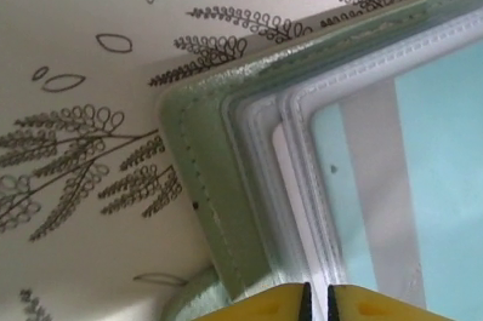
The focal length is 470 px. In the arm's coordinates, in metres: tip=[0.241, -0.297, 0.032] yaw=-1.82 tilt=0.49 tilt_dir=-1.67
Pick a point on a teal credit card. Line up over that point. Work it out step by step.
Teal credit card: at (421, 150)
Where the gripper would land: (298, 277)
Offset right in the picture ~ 0.030 m
Offset up in the picture ~ 0.024 m
Picture right, in the arm's axes = (cos(yaw), sin(yaw)) = (cos(-1.82), sin(-1.82)) = (-0.247, -0.969)
Picture up, in the arm's axes = (-sin(yaw), cos(yaw)) = (0.969, -0.247)
Move = offset right * picture right + offset up * picture up = 0.030 * (-0.247, -0.969) + 0.024 * (0.969, -0.247) = (0.016, -0.035) m
Goal = tip + move = (0.241, -0.297) + (0.016, -0.035) = (0.257, -0.332) m
Length of the move = sqrt(0.016**2 + (-0.035)**2) = 0.038 m
Lined up before moving (within 0.02 m)? 0.038 >= 0.02, so no
